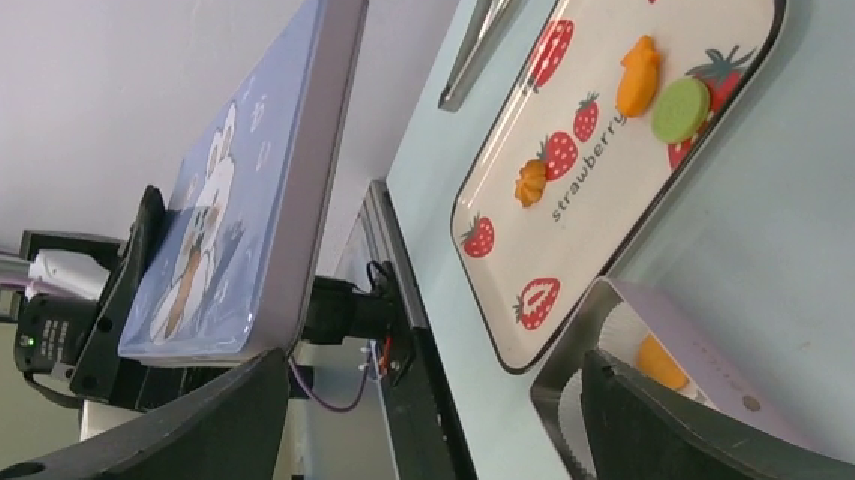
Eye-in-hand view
Relative to the gripper, the green disc at column 680, row 110 is on the right.
